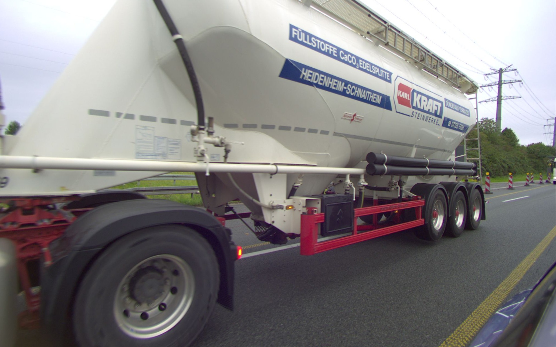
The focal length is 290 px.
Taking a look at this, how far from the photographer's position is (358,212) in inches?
296

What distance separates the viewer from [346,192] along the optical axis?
687cm

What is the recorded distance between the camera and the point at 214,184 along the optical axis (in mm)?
4774

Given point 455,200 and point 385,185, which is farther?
point 455,200

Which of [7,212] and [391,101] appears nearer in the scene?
[7,212]

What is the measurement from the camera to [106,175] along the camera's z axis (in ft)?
8.60

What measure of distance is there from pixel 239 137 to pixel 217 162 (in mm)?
380

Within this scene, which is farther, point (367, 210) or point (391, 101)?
point (367, 210)

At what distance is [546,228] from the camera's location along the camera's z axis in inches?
296

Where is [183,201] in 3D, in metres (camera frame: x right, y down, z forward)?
(-1.20, 0.41, 3.80)

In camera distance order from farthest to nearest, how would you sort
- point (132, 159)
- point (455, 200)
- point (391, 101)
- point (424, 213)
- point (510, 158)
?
point (510, 158) → point (455, 200) → point (424, 213) → point (391, 101) → point (132, 159)

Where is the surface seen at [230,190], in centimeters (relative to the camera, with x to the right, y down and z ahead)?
(-75, 33, 490)

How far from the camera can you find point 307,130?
347cm

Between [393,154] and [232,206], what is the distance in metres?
2.99

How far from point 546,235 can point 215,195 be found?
25.0 ft

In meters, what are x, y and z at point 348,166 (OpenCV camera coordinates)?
(1.17, -0.05, 4.55)

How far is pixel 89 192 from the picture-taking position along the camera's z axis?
252 centimetres

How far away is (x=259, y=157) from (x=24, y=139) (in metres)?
2.18

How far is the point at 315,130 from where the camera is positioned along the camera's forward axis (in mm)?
3545

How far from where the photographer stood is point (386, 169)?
4.42m

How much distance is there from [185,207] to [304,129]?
6.36ft

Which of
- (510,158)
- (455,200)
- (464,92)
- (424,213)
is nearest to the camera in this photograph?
(424,213)

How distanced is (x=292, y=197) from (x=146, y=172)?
2.00 meters
